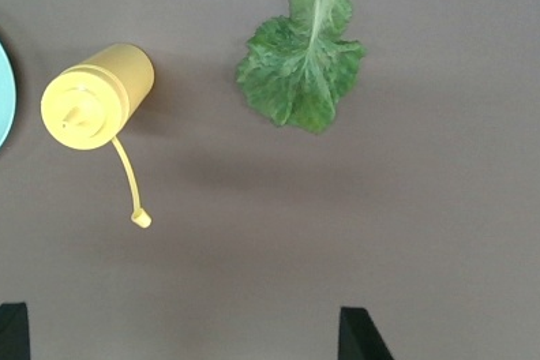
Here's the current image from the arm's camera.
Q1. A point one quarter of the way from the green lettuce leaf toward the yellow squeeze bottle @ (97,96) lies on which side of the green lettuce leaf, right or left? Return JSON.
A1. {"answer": "left"}

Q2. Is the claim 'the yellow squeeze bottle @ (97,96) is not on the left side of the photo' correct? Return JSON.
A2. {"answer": "no"}

